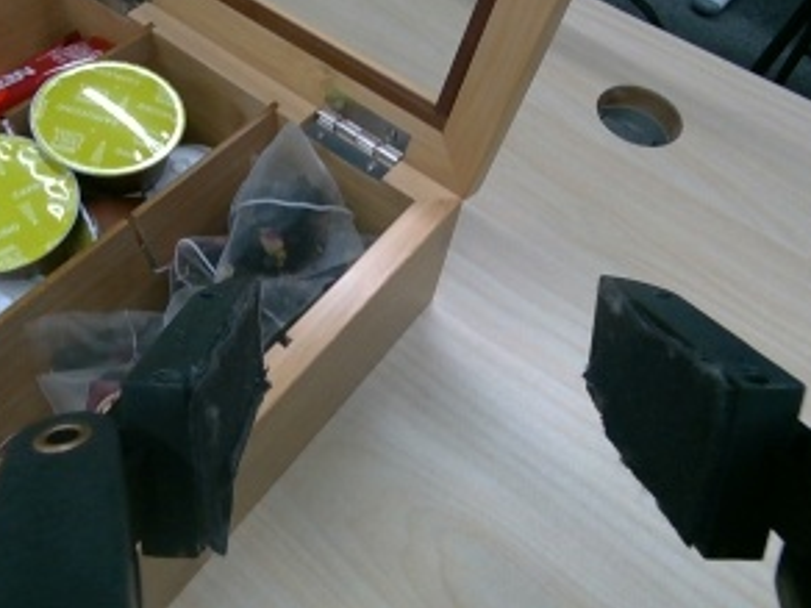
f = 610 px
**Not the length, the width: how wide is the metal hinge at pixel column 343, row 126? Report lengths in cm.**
1.9 centimetres.

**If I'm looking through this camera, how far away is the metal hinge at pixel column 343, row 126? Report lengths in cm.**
22.5 centimetres.

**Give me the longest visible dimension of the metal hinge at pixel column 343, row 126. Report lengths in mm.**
37 millimetres.

